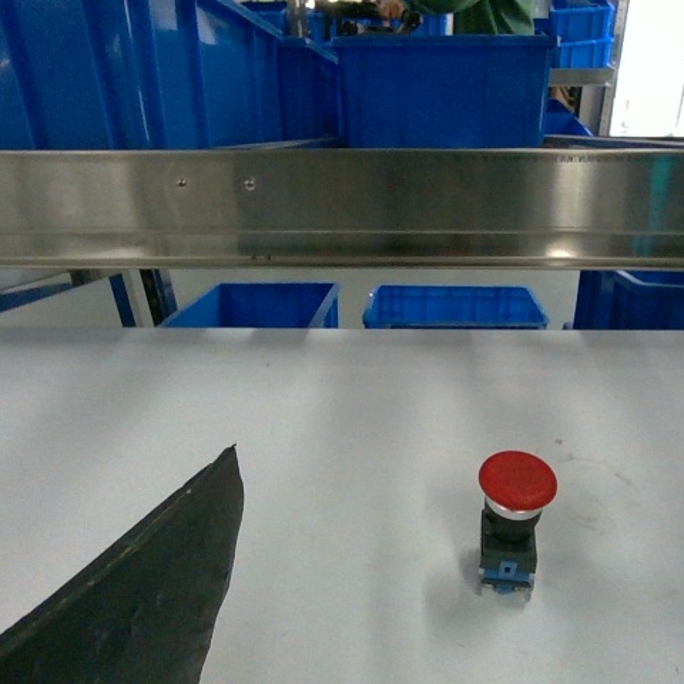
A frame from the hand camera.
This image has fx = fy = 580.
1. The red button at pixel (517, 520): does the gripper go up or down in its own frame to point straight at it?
Move down.
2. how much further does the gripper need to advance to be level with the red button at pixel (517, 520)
5.0in along the approach axis.
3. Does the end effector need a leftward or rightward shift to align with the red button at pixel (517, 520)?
right
